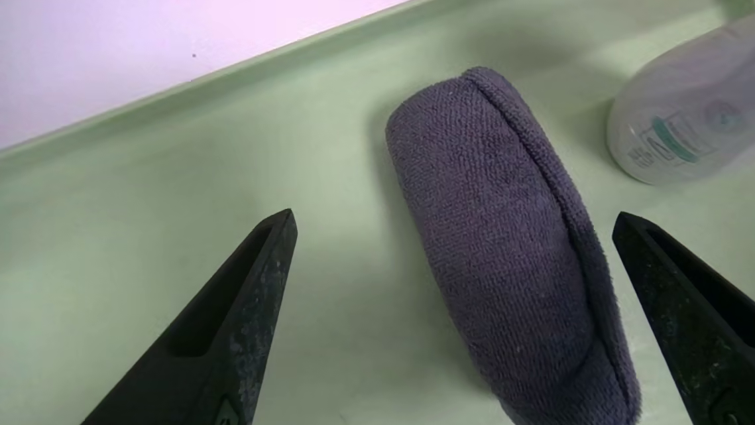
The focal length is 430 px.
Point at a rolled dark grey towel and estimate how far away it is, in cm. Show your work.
Pixel: (510, 262)
Edge pixels: (444, 300), (596, 237)
Span in the image = sqrt((596 - 444)**2 + (300 - 237)**2) = 165 px
Actual span ~ 5.2 cm
Distance = focal length * actual span / span in the image = 430 * 5.2 / 165 = 13.6 cm
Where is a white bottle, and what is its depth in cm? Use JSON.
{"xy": [715, 109], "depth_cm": 11.6}
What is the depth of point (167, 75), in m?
0.181
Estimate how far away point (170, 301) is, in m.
0.173
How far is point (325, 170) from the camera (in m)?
0.177
